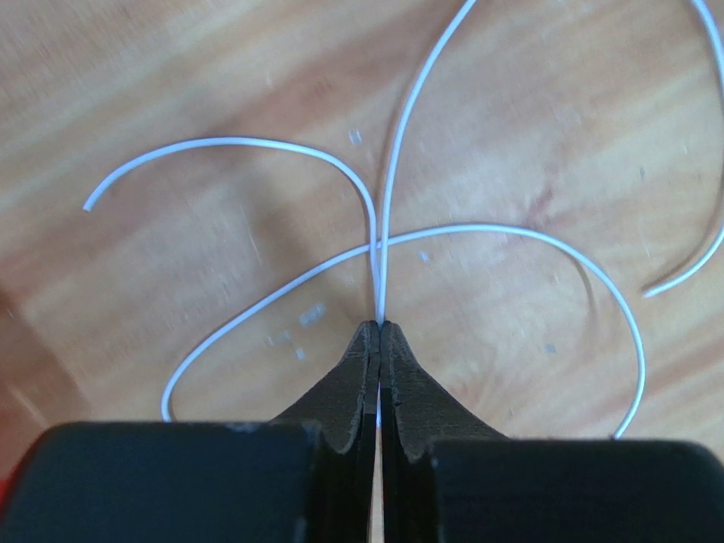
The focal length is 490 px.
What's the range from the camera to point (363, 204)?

5.7 in

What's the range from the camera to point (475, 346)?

6.2 in

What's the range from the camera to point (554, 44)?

5.4 in

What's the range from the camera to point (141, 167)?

5.3 in

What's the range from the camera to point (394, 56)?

5.3 in

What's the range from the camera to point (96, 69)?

5.1 in

